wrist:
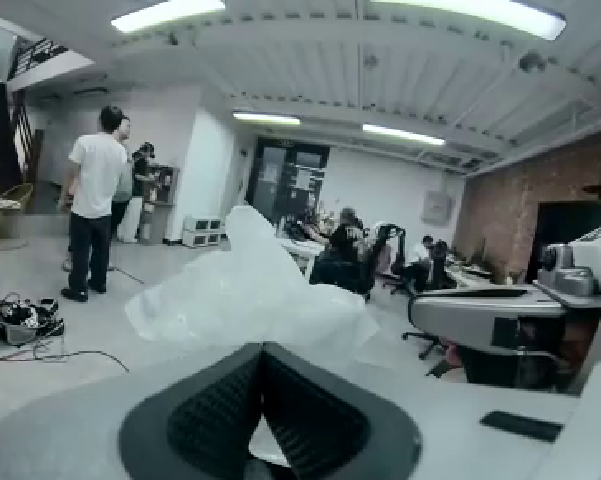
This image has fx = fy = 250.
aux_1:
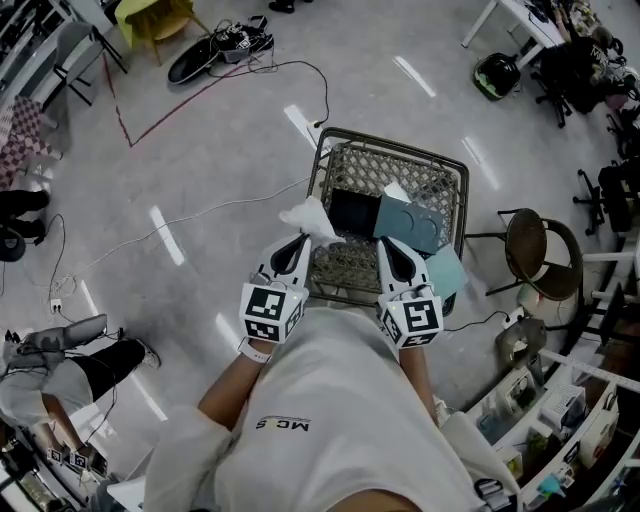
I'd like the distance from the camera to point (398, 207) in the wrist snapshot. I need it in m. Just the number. 5.18
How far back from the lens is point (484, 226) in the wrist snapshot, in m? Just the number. 3.90
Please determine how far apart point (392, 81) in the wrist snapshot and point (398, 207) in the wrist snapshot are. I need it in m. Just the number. 2.85
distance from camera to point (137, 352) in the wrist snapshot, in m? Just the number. 1.37
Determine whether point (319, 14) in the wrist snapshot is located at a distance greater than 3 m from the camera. No.
